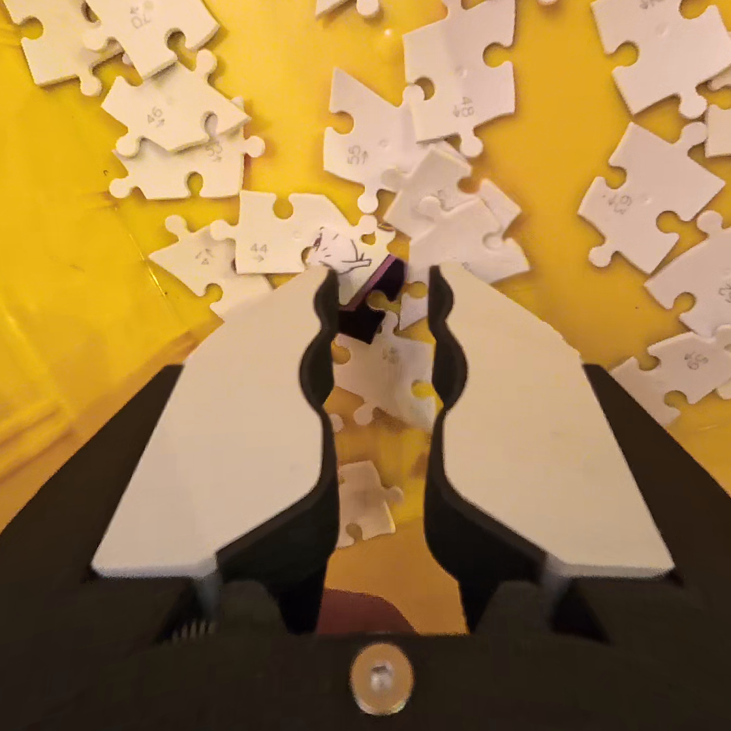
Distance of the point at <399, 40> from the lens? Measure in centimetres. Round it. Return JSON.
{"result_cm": 12}

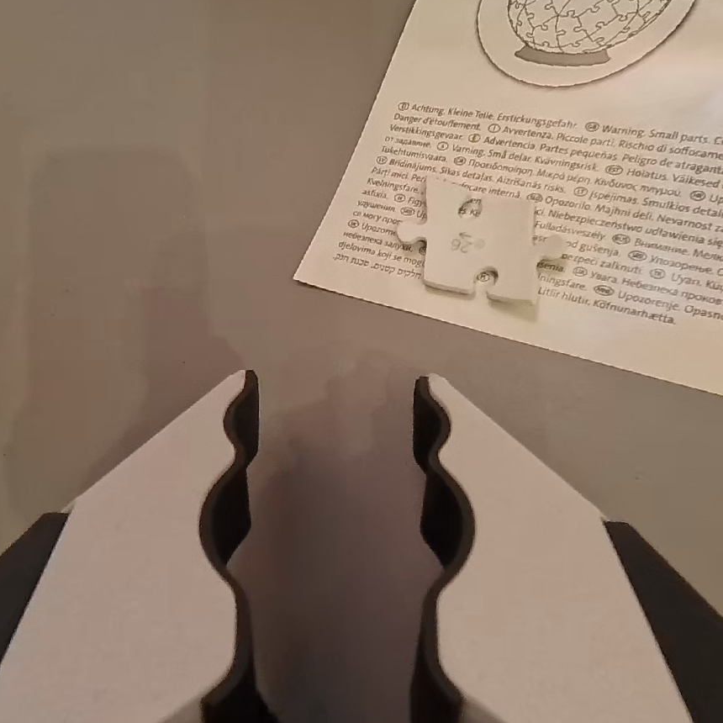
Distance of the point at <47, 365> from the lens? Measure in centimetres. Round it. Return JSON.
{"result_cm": 19}

